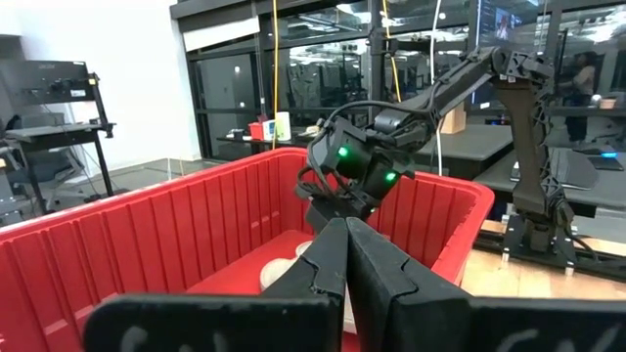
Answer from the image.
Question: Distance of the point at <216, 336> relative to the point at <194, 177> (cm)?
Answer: about 54.2 centimetres

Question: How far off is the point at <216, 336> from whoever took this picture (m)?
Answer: about 0.035 metres

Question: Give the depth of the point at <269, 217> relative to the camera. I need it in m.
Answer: about 0.727 metres

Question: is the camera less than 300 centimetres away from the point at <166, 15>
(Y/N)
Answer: N

